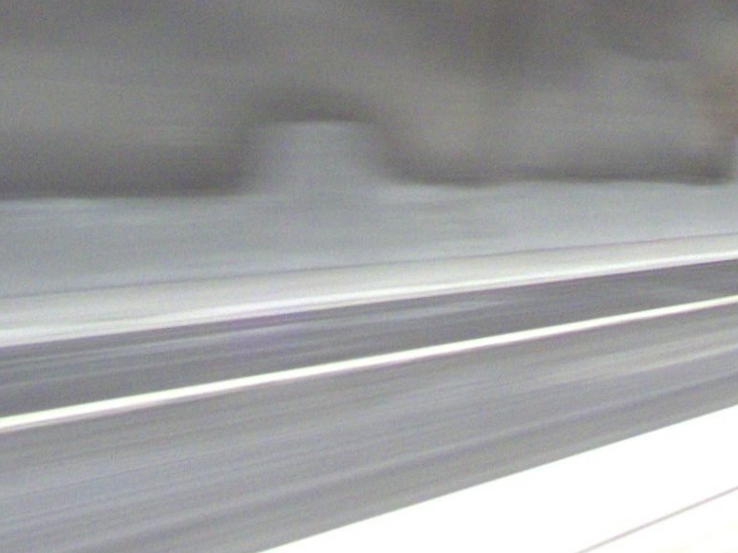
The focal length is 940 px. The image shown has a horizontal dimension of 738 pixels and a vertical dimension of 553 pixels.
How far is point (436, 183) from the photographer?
1223 centimetres

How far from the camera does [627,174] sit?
14.6m

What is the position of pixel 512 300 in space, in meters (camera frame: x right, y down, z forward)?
(1.43, 0.22, 9.39)

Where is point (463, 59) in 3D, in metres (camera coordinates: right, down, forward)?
(1.26, -2.77, 12.25)

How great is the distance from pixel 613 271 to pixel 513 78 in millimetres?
3064

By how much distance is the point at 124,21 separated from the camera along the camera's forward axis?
9447 mm

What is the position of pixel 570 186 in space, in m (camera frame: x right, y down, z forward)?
(2.98, -1.28, 13.74)

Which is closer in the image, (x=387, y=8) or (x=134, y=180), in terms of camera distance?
(x=134, y=180)

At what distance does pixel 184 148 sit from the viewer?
1008cm

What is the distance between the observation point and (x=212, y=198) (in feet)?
33.7

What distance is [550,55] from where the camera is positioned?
13233mm

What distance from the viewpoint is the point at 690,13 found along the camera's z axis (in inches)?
580

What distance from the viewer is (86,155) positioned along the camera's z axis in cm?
944

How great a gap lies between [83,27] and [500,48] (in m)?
5.72

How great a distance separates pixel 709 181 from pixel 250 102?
357 inches

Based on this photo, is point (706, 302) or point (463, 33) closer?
point (706, 302)

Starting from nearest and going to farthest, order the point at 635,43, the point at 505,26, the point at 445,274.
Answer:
1. the point at 445,274
2. the point at 505,26
3. the point at 635,43

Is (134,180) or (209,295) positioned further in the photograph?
(134,180)

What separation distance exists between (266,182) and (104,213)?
189 cm

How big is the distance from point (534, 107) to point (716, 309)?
5.18 metres

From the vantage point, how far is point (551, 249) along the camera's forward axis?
42.1 feet

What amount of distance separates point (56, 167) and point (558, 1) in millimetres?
7292

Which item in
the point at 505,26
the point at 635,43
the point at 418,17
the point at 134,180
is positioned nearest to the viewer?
the point at 134,180
